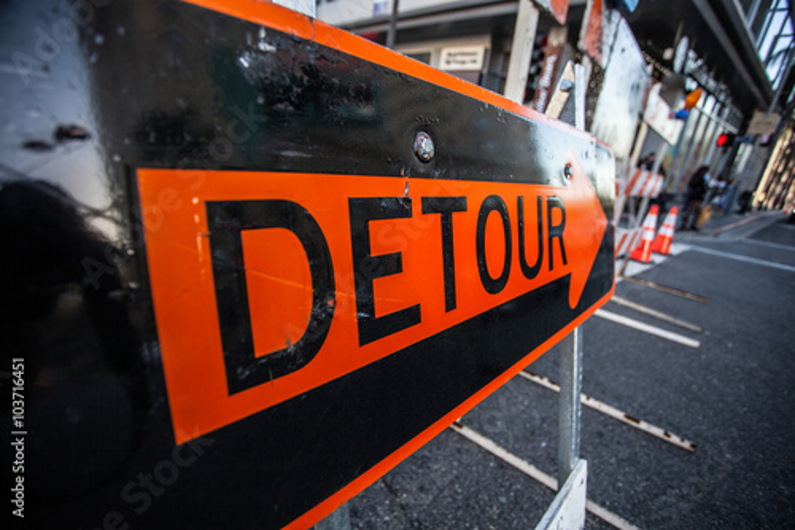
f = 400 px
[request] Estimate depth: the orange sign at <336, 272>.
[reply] 62.3 cm
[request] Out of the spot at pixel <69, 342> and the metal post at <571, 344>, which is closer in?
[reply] the spot at pixel <69, 342>
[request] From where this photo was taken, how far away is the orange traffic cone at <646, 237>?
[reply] 451.2 cm
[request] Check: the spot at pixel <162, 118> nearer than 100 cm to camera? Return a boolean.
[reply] true
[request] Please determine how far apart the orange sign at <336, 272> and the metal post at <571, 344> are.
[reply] 81.3 cm
